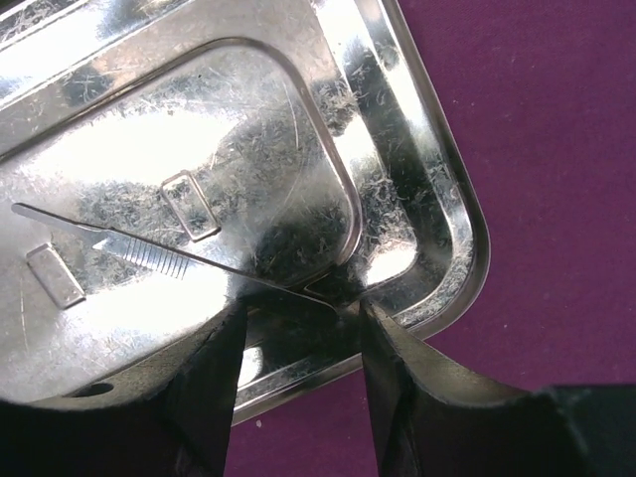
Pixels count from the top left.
Seen from the camera, the point at (x=145, y=349) lies at a depth of 15.5 cm.
As the crow flies, the tray at (x=438, y=220) to the point at (x=396, y=59) is 6.0 cm.
The slim steel instrument at (x=150, y=254) is at a depth of 14.7 cm.
The tray at (x=438, y=220) is at a depth of 14.6 cm.
The camera sees the point at (x=209, y=105) at a depth of 13.7 cm.
Of the point at (x=396, y=59) and the point at (x=123, y=357), nearest the camera position is the point at (x=396, y=59).
